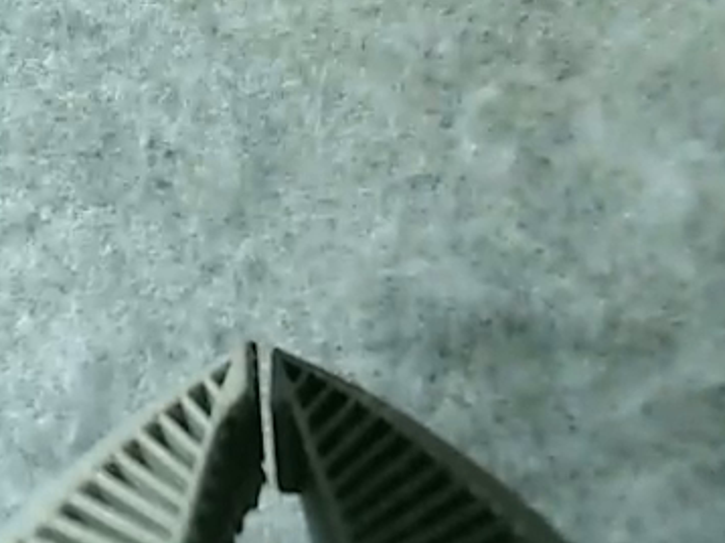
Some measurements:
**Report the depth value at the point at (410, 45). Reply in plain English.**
By my estimate, the point at (410, 45) is 0.173 meters from the camera.

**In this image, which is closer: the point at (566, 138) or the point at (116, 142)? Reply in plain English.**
Checking the point at (566, 138) against the point at (116, 142), the one with less depth is the point at (566, 138).

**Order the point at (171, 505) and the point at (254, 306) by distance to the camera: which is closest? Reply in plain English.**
Of the point at (171, 505) and the point at (254, 306), the camera is closer to the point at (171, 505).

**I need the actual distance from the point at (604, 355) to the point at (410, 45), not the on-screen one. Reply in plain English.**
Taking depth into account, the point at (604, 355) and the point at (410, 45) are 0.068 meters apart.

